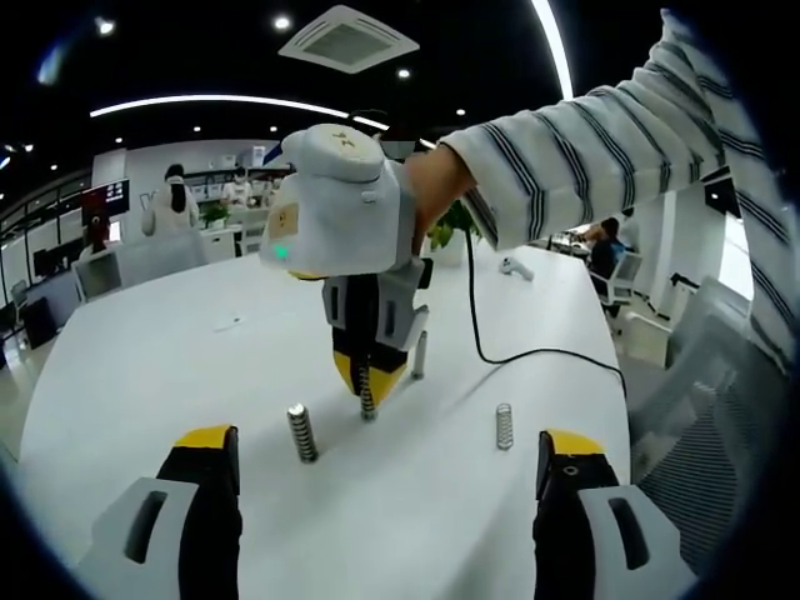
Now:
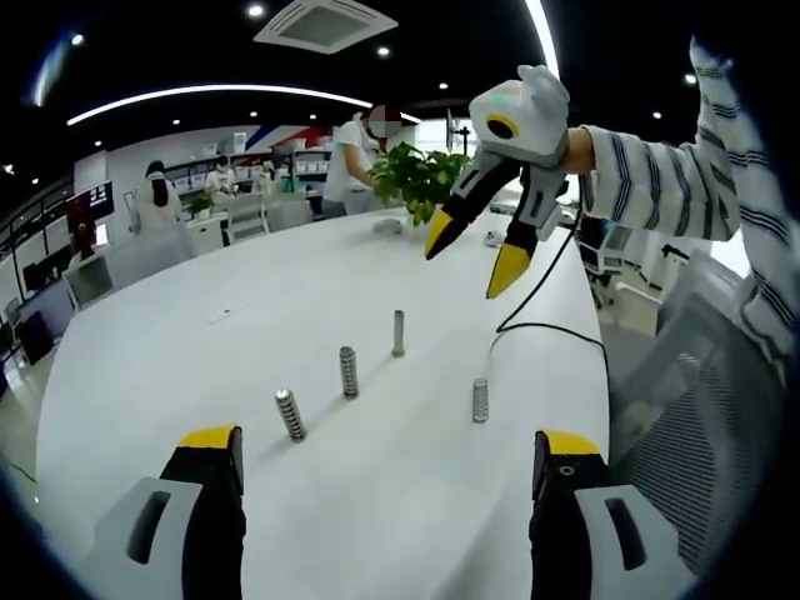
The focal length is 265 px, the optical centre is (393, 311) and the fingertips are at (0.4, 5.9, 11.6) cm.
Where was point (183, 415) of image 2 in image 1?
[182, 419]
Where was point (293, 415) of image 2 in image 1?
[305, 434]
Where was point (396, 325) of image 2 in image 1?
[419, 346]
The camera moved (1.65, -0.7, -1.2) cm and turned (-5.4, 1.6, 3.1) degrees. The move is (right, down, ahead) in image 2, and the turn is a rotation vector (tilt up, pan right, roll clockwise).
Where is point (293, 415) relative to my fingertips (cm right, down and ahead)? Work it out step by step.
In image 1: (305, 434)
Lens distortion: too large to triangulate
Depth by eye ≈ 19.1 cm
Right of the camera ≈ -8.1 cm
Down from the camera ≈ 8.4 cm
From the fingertips = (right, down, depth) − fingertips = (-8.1, 8.4, 19.1) − (0.4, 5.9, 11.6) = (-8.5, 2.5, 7.5) cm
If I closed now, would that point be between the fingertips? no
